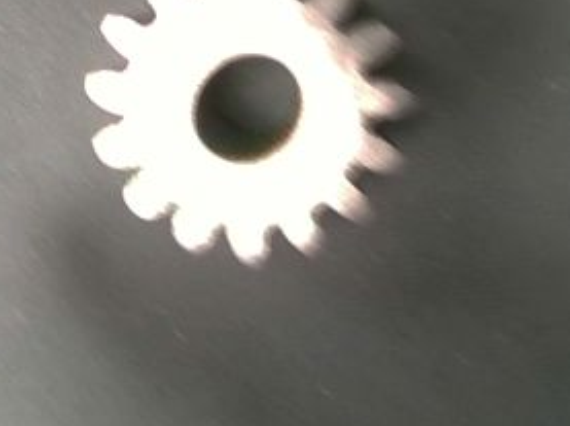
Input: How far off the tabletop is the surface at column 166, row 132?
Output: 21 mm
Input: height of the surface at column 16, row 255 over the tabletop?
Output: 0 mm
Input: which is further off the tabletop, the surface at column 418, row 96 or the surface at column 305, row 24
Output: the surface at column 305, row 24
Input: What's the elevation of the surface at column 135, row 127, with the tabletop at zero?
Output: 20 mm
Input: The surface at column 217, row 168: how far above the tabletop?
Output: 22 mm
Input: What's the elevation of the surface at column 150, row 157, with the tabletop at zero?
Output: 21 mm
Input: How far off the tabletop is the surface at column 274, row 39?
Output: 21 mm
